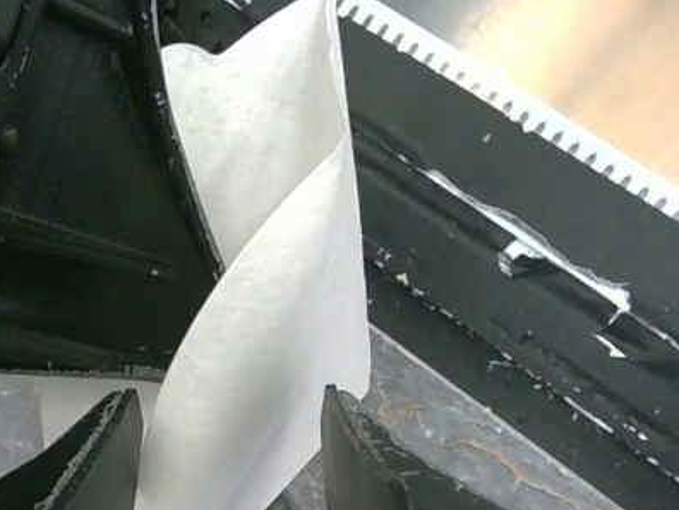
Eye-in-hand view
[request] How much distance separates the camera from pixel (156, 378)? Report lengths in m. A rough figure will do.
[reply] About 0.16 metres.
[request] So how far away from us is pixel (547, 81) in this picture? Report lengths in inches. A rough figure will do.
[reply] About 18 inches.
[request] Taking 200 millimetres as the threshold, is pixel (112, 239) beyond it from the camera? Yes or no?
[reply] No.
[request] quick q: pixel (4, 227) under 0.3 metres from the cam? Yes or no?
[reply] Yes.
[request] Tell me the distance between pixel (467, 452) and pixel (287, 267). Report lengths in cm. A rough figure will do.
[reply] About 33 centimetres.
